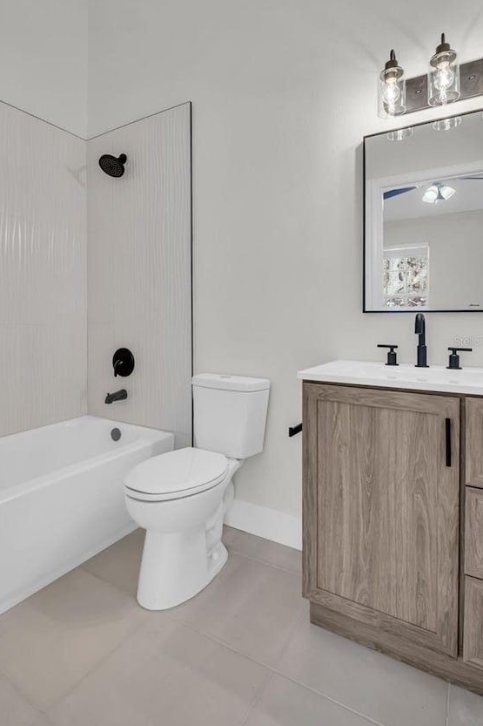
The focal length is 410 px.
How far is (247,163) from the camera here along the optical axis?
1958 millimetres

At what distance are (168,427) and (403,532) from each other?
141cm

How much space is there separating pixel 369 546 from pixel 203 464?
705 mm

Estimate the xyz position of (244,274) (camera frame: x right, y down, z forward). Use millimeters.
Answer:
(15, -442, 2011)

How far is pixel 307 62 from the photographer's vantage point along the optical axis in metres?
1.78

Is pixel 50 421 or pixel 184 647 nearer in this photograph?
pixel 184 647

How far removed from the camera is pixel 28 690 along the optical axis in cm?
122

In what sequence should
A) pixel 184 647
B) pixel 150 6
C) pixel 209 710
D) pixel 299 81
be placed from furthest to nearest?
pixel 150 6, pixel 299 81, pixel 184 647, pixel 209 710

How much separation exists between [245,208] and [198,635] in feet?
5.86

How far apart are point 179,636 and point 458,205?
6.08ft

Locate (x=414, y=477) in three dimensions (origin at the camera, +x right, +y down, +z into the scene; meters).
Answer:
(0.51, 0.33, 1.24)

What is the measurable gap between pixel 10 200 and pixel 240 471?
1.91 m

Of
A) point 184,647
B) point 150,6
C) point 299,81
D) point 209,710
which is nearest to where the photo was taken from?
point 209,710

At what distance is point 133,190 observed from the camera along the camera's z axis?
92.7 inches

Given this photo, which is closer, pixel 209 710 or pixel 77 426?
pixel 209 710

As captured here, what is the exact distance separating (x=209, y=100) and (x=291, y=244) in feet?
3.03

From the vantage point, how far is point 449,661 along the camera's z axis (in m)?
1.27

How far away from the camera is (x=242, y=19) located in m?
1.92

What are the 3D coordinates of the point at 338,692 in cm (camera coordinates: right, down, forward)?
(28, 95, 125)

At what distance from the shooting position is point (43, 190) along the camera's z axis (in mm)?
2308

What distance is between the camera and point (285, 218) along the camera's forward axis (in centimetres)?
188

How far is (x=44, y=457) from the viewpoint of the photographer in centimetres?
233

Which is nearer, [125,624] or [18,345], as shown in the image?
[125,624]
